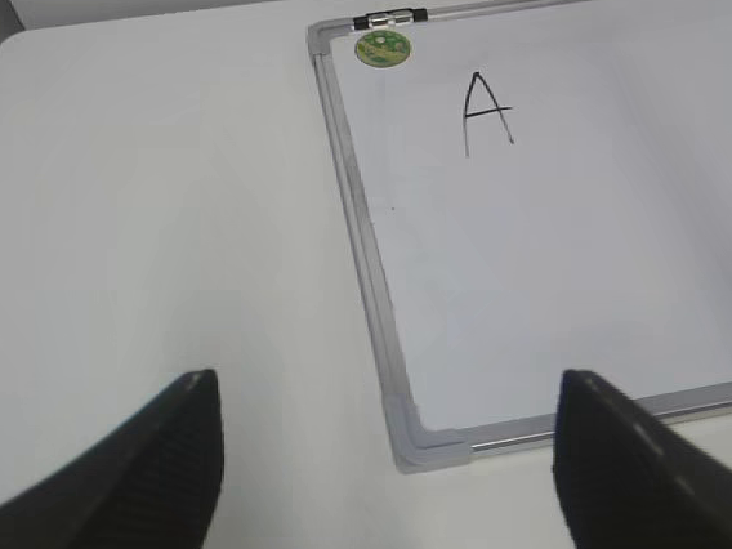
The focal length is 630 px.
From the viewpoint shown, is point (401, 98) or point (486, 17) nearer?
point (401, 98)

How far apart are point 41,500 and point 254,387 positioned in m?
0.373

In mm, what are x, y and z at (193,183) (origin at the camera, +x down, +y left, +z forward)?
(-79, 149, 547)

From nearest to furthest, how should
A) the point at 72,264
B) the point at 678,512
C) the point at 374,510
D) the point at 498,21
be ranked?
the point at 678,512 < the point at 374,510 < the point at 72,264 < the point at 498,21

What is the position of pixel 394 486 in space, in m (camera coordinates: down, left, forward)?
(0.133, -0.018, 0.407)

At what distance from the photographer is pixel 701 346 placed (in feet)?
1.460

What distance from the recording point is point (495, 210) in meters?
0.513

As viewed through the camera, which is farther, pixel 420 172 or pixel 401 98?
pixel 401 98

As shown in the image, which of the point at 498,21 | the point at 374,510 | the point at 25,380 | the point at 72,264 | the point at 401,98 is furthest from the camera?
the point at 498,21

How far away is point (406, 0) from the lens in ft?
2.207

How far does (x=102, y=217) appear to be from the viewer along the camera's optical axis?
1.741 feet

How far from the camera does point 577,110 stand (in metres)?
0.570

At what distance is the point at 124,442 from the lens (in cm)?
9.2

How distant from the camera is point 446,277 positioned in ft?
1.578

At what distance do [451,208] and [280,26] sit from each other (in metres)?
0.298

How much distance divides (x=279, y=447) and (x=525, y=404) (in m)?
0.165

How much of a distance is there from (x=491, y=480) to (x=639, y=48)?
0.445 m

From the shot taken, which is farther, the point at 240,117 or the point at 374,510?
the point at 240,117

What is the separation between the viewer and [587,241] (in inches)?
19.44

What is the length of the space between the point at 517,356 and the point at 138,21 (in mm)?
529

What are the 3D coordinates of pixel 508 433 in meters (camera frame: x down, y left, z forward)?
(0.103, -0.092, 0.417)

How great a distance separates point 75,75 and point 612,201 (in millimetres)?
520

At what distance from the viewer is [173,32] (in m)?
0.658
